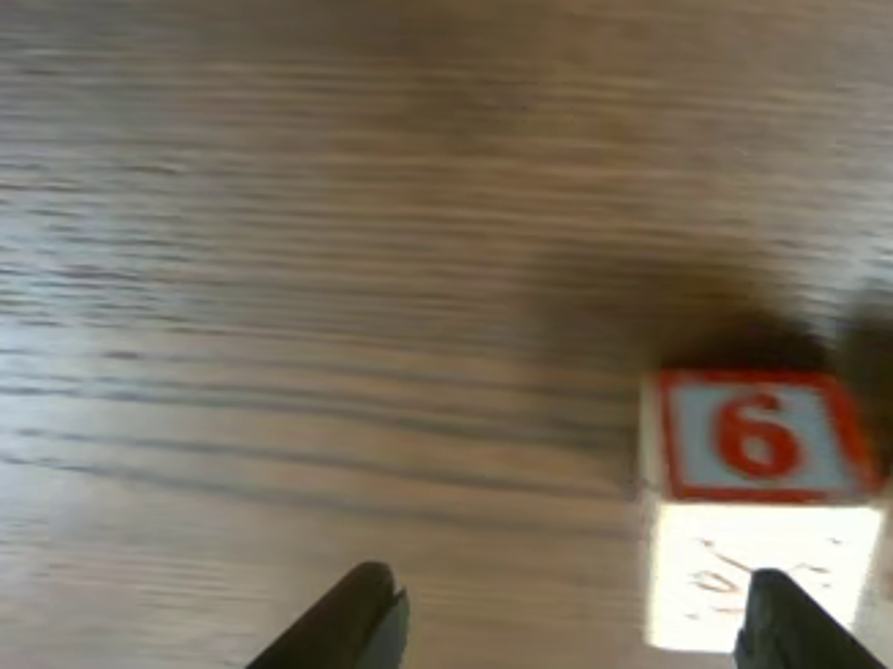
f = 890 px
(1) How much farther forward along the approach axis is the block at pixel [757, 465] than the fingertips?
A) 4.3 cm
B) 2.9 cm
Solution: B)
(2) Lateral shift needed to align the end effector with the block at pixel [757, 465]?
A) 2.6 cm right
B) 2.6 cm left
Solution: A)
